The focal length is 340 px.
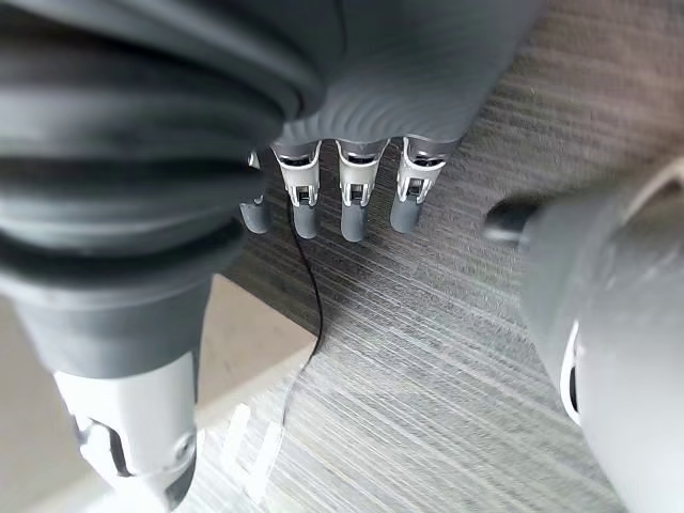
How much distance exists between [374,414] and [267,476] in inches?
16.22

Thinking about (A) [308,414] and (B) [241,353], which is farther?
(A) [308,414]

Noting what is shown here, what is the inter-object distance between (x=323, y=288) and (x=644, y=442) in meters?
0.614

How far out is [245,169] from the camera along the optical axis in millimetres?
56

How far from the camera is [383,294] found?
0.669 meters

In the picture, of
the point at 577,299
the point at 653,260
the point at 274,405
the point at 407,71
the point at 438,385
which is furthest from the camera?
the point at 274,405

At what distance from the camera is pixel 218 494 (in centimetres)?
104.5

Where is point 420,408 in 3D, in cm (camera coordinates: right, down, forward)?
(19.0, 27.0, 68.2)

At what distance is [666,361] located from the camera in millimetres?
126

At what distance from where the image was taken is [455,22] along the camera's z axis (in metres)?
0.061

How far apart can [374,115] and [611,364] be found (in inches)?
6.46

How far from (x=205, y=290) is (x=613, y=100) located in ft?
2.051

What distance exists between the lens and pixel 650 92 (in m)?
0.441

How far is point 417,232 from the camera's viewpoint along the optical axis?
614mm

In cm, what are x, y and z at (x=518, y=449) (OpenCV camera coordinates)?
(34.5, 31.3, 60.8)

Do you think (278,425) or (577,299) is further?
(278,425)

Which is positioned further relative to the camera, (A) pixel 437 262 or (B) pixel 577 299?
(A) pixel 437 262

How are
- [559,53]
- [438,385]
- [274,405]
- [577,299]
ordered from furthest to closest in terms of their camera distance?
1. [274,405]
2. [438,385]
3. [559,53]
4. [577,299]

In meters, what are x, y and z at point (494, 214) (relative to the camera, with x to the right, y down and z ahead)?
(0.273, -0.098, 0.548)

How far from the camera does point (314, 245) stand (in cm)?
71.5

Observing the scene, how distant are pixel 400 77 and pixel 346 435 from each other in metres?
0.822

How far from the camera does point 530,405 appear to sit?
0.585 m

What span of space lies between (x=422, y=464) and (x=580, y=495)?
269mm
